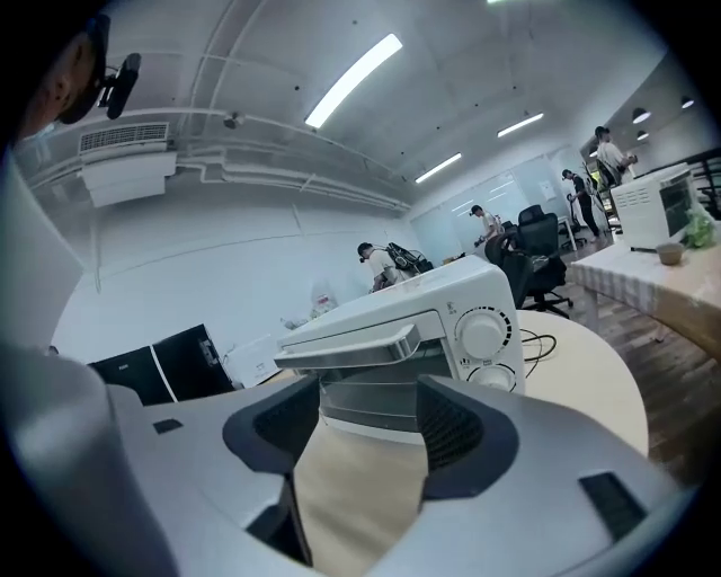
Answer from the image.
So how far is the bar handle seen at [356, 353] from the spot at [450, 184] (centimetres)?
609.1 centimetres
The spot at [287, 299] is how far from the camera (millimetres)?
2228 millimetres
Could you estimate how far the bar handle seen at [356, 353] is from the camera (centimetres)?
16.7 centimetres
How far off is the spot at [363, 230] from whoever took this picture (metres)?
4.053 metres
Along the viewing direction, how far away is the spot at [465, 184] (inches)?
167.1 inches
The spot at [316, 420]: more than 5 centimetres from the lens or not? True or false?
true
